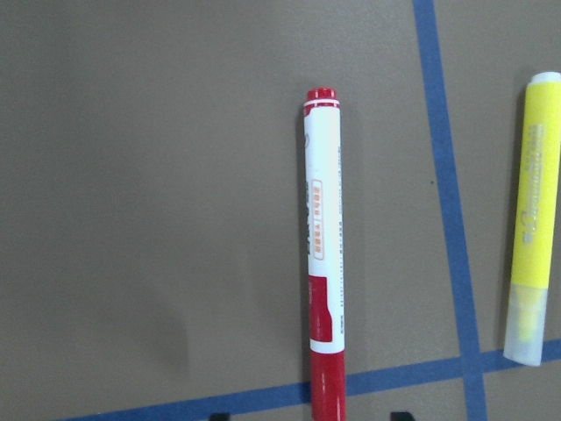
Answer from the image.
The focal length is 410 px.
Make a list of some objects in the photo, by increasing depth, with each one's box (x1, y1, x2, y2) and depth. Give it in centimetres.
- red and white marker: [304, 88, 345, 421], 16.9 cm
- yellow highlighter: [504, 72, 561, 366], 17.8 cm

